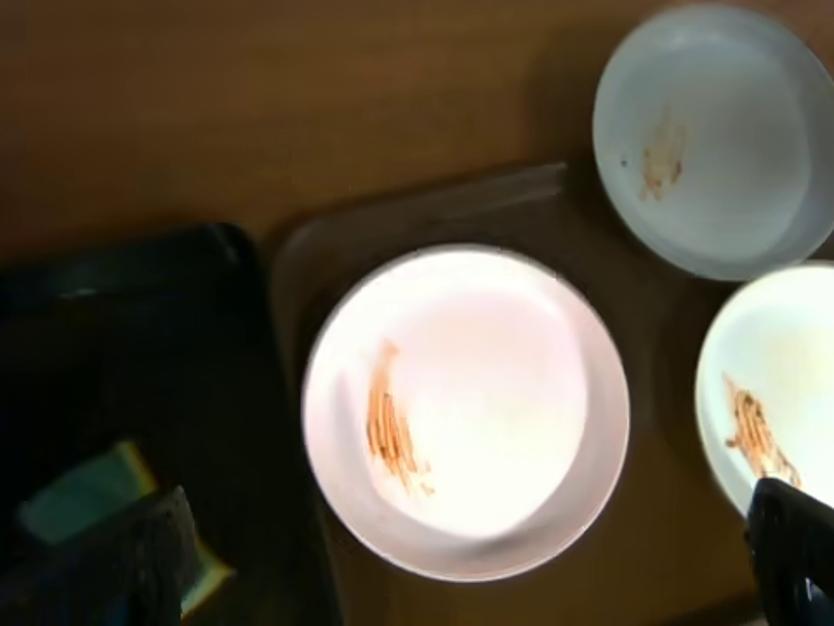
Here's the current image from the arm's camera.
<question>What is the projected distance from the fingertips to the green-and-yellow sponge at pixel <87, 498> along the approach direction, in inches?</question>
<answer>6.1 inches or so.</answer>
<question>Could you estimate how far the small black tray at pixel <91, 331> is from the fingertips of the gripper, in inches?</question>
<answer>I'd put it at 13.0 inches.</answer>
<question>how far left-right is the green-and-yellow sponge at pixel <87, 498> relative to the hand
Answer in inches.</question>
<answer>8.2 inches to the left or so.</answer>
